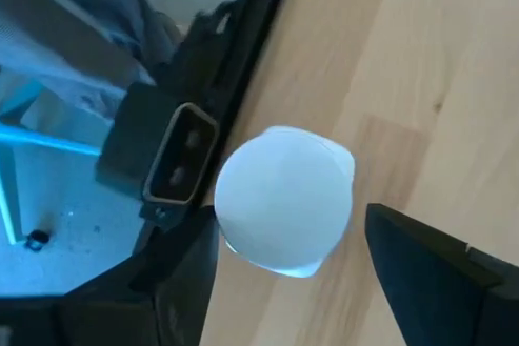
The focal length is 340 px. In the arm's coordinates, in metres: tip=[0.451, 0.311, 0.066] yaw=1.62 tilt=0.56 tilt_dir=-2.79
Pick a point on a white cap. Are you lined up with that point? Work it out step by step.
White cap: at (284, 198)
Going straight down, the gripper lands at: (298, 219)
Offset right in the picture ≈ -0.003 m
Offset up in the picture ≈ 0.006 m
Picture right, in the arm's axes = (cos(yaw), sin(yaw)) = (cos(1.62), sin(1.62)) = (-0.049, 0.999)
Picture up, in the arm's axes = (-sin(yaw), cos(yaw)) = (-0.999, -0.049)
Move = offset right × picture right + offset up × picture up = -0.003 × (-0.049, 0.999) + 0.006 × (-0.999, -0.049) = (-0.006, -0.003) m
Goal = tip + move = (0.451, 0.311) + (-0.006, -0.003) = (0.445, 0.308) m
Distance to move = √((-0.006)² + (-0.003)²) = 0.007 m
Lined up (within 0.02 m)? 0.007 < 0.02, so yes
